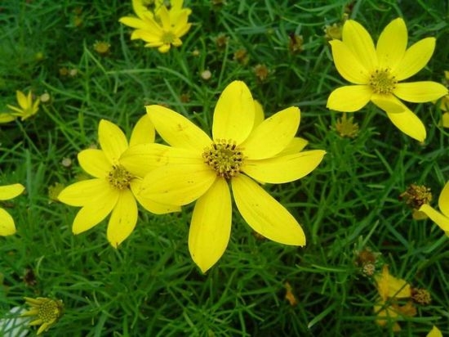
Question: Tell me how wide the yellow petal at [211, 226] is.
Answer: approx. 1.0 cm

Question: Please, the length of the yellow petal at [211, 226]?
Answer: approx. 2.3 cm

